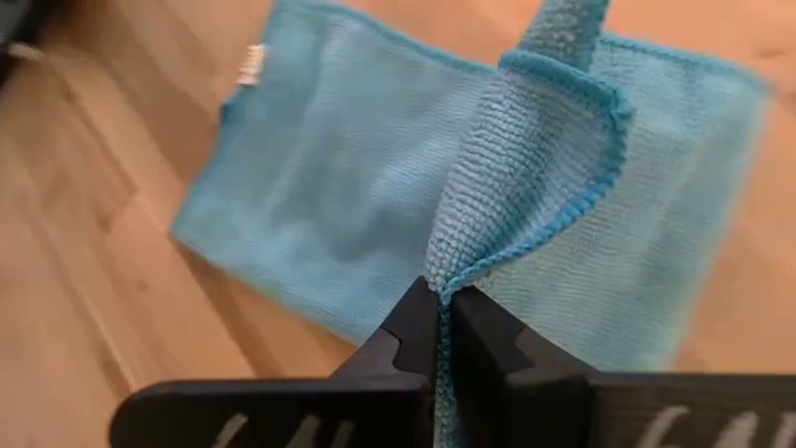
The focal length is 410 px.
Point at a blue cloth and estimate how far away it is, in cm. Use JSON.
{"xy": [413, 162], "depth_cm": 20.4}
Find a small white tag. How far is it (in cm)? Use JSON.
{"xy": [255, 51], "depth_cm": 24.2}
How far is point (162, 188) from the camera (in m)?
0.264
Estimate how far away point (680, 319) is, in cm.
16.1
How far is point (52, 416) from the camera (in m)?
0.289
